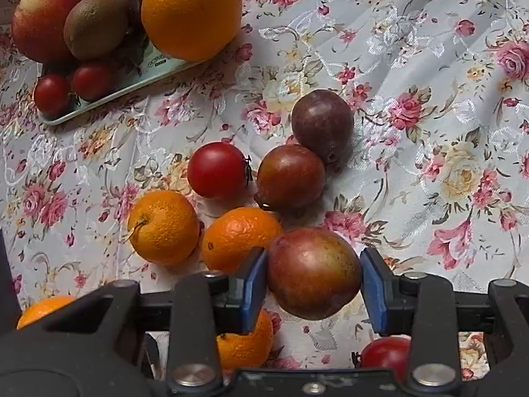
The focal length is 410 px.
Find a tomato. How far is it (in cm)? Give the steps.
Location: (218, 171)
Opposite edges: (187, 170), (250, 170)
Apparent span = 250 − 187 = 63 px
Actual span ≈ 3.6 cm
Distance from the camera = focal length × actual span ÷ apparent span = 410 × 3.6 ÷ 63 = 23.4 cm
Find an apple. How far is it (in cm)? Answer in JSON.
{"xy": [40, 12], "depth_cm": 24.9}
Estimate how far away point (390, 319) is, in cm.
9.1
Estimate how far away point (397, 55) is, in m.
0.25
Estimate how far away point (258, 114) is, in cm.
25.2
